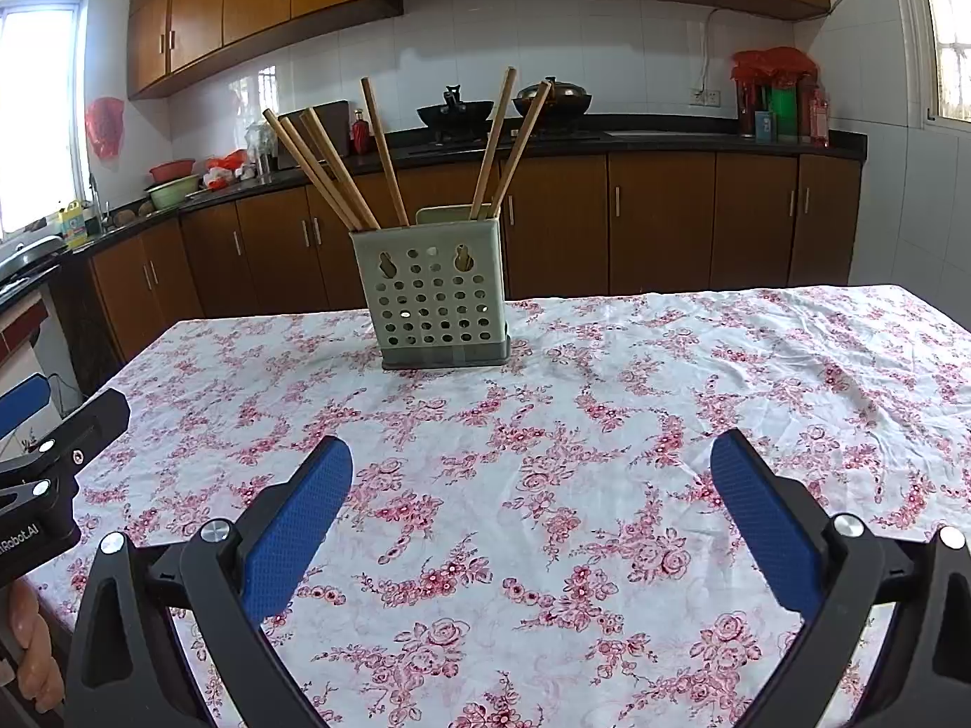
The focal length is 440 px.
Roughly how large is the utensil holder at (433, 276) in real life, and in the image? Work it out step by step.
Actual size ≈ 15.9 cm
Edges: (423, 209), (437, 367)
Size in pixels = √((437 - 423)² + (367 - 209)²) = 159 px
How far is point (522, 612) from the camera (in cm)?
19.0
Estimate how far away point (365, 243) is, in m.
0.362
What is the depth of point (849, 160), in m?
1.420
